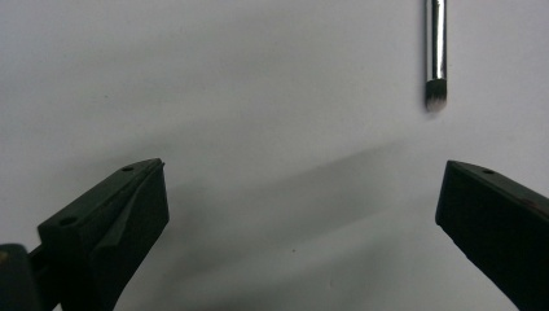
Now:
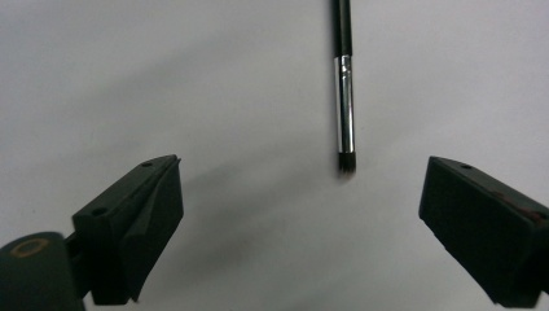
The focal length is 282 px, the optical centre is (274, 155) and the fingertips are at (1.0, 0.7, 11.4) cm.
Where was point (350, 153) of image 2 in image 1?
[440, 79]
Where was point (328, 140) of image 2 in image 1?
[416, 72]
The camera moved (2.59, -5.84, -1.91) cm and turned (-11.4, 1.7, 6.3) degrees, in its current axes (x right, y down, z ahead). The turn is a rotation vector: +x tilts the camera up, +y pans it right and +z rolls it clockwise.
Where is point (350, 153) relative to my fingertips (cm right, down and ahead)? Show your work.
Match in image 1: (440, 79)
Lens distortion: small
Corrected for the turn = (440, 79) rotated by (11.4, -1.7, -6.3) degrees = (429, -3)
Disparity in y = -3 - 153 = -156 px
Pixels from centre = -3 - 155 = -158 px
Depth = (focal length * move down - pixels from centre * move ahead) / disparity = (282 * (-5.84) - (-158) * (-1.91)) / (-156) = (-1646.88 - 301.78) / (-156) = -1948.66 / (-156) = 12.5 cm
Right of the camera = (x - centre x) * depth / focal length = (350 - 274) * 12.5 / 282 = 3.4 cm
Down from the camera = (y - centre y) * depth / focal length = (153 - 155) * 12.5 / 282 = -0.1 cm
From the fingertips = (right, down, depth) - fingertips = (3.4, -0.1, 12.5) - (1.0, 0.7, 11.4) = (2.4, -0.8, 1.1) cm
Is that point where the fingertips would close? maybe
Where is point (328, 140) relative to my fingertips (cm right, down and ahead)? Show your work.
Match in image 1: (416, 72)
Lens distortion: small
Corrected for the turn = (416, 72) rotated by (11.4, -1.7, -6.3) degrees = (404, -8)
Disparity in y = -8 - 140 = -148 px
Pixels from centre = -8 - 155 = -163 px
Depth = (focal length * move down - pixels from centre * move ahead) / disparity = (282 * (-5.84) - (-163) * (-1.91)) / (-148) = (-1646.88 - 311.33) / (-148) = -1958.21 / (-148) = 13.2 cm
Right of the camera = (x - centre x) * depth / focal length = (328 - 274) * 13.2 / 282 = 2.5 cm
Down from the camera = (y - centre y) * depth / focal length = (140 - 155) * 13.2 / 282 = -0.7 cm
From the fingertips = (right, down, depth) - fingertips = (2.5, -0.7, 13.2) - (1.0, 0.7, 11.4) = (1.5, -1.4, 1.8) cm
Is that point where the fingertips would close? no
